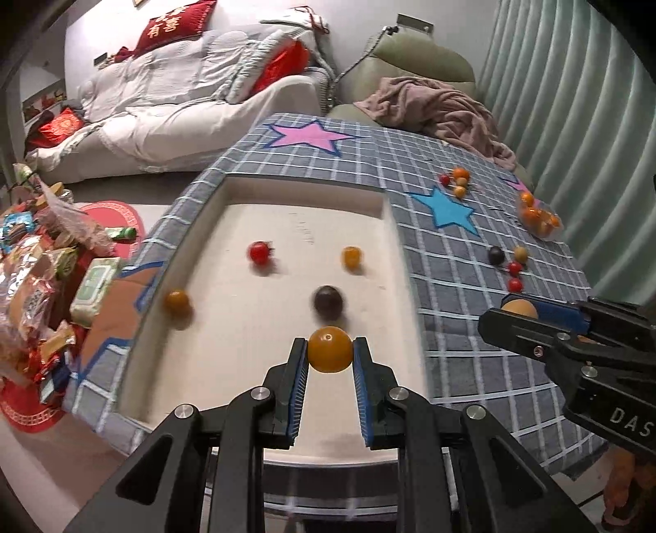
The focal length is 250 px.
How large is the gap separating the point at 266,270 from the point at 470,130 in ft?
3.491

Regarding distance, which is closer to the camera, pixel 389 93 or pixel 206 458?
pixel 206 458

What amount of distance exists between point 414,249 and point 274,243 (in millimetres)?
160

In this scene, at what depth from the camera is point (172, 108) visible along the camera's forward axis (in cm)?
93.0

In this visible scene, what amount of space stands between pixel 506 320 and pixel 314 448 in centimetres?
14.1

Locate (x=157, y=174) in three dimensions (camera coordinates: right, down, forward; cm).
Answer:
(-111.4, -67.7, 123.9)

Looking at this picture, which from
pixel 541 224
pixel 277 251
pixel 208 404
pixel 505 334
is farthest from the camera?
pixel 541 224

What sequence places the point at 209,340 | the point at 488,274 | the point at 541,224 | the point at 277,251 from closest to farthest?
the point at 209,340
the point at 277,251
the point at 488,274
the point at 541,224

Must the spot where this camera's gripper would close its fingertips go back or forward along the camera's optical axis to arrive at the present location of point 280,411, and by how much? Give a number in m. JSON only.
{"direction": "back", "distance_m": 0.058}

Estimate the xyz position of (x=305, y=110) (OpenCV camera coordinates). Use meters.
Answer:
(-0.099, -0.666, 0.828)

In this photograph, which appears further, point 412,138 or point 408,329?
point 412,138

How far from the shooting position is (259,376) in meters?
0.170

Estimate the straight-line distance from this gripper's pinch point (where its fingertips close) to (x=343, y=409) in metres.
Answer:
0.067

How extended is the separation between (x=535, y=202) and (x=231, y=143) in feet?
3.688

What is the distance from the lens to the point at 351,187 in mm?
298

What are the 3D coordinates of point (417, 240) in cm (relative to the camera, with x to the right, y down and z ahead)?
(10.6, -4.9, 29.7)

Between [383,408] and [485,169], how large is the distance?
718mm

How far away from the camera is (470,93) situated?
1.078 m

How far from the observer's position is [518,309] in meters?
0.107

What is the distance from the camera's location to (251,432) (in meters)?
0.060

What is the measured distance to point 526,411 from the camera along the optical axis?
168 mm

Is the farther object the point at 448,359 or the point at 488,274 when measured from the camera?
the point at 488,274

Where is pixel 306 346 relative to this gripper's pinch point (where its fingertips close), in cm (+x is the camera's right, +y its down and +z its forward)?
(-1.1, -0.4, -1.7)

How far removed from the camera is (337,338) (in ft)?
0.371

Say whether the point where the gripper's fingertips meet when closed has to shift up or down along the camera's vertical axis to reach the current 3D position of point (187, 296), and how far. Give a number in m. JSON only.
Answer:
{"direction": "up", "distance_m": 0.021}

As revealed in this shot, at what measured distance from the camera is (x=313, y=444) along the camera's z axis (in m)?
0.145

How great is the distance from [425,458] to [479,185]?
57.2 centimetres
